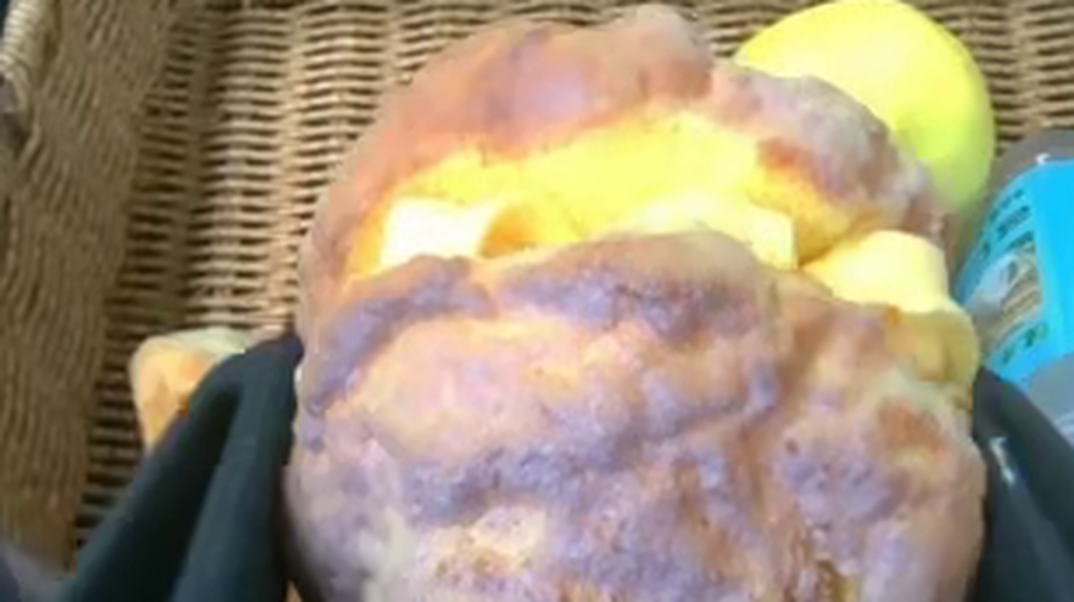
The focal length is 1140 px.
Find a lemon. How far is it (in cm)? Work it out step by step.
Pixel: (862, 43)
Edges: (804, 12), (987, 169)
Span in the image = sqrt((987 - 804)^2 + (169 - 12)^2) = 241 px
Real span: about 5.2 cm
Depth = focal length * real span / span in the image = 1140 * 5.2 / 241 = 24.6 cm
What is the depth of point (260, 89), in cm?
34.2
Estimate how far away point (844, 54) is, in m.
0.24
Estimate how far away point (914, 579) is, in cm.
10.0
